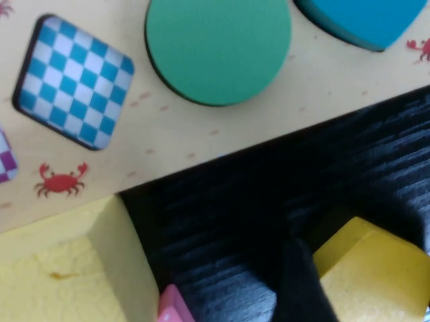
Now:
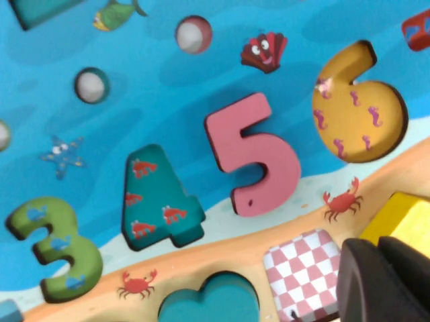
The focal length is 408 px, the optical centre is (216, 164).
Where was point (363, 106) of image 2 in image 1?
out of view
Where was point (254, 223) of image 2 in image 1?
out of view
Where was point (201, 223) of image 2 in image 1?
out of view
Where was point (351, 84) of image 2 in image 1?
out of view
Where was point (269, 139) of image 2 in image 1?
out of view
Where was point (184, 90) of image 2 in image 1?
out of view
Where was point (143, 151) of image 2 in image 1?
out of view
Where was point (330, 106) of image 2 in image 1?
out of view
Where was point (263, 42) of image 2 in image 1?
out of view
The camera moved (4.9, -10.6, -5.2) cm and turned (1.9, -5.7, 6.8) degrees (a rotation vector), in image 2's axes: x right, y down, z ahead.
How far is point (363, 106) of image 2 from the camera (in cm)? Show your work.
In image 1: out of view, so can't triangulate
Depth by eye ≈ 14.2 cm
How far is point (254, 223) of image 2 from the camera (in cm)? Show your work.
In image 1: out of view, so can't triangulate
Depth by eye ≈ 14.5 cm
